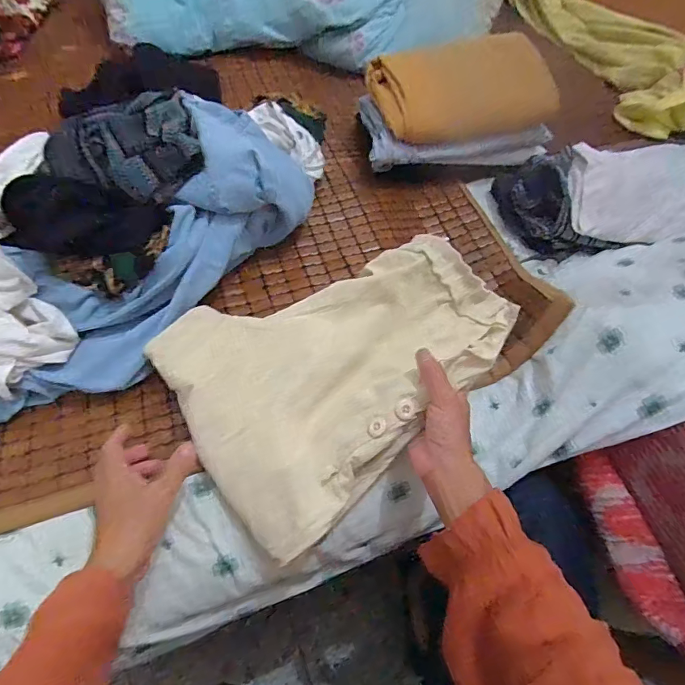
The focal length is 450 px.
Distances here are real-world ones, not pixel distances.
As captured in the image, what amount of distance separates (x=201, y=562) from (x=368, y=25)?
921 millimetres

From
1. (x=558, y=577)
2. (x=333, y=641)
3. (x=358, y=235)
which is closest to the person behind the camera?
(x=558, y=577)

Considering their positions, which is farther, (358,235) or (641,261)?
(358,235)

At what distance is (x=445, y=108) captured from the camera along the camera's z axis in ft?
2.089

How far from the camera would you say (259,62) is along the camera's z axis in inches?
33.35

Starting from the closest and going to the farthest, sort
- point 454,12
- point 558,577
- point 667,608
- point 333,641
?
point 558,577 → point 667,608 → point 333,641 → point 454,12

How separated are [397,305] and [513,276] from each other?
0.596 feet

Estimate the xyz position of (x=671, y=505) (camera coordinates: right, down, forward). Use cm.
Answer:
(32.7, 16.2, 44.9)

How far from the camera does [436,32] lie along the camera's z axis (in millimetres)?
903

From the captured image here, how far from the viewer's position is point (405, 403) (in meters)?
0.432

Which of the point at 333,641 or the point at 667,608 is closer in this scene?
the point at 667,608

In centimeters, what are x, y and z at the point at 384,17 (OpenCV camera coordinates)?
(7.8, -61.1, 85.0)

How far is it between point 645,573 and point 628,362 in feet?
0.689

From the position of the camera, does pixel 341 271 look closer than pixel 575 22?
Yes

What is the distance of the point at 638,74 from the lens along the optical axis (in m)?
0.925

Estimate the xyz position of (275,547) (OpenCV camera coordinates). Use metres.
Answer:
(-0.062, 0.190, 0.420)

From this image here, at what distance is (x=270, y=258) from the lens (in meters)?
0.600

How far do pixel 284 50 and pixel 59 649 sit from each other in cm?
95.6

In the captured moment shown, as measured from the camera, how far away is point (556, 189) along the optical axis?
591 mm

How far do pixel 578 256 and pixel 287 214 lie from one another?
15.01 inches

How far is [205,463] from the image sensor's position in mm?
450

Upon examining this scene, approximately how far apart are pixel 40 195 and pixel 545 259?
24.30 inches

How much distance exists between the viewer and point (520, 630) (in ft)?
1.085
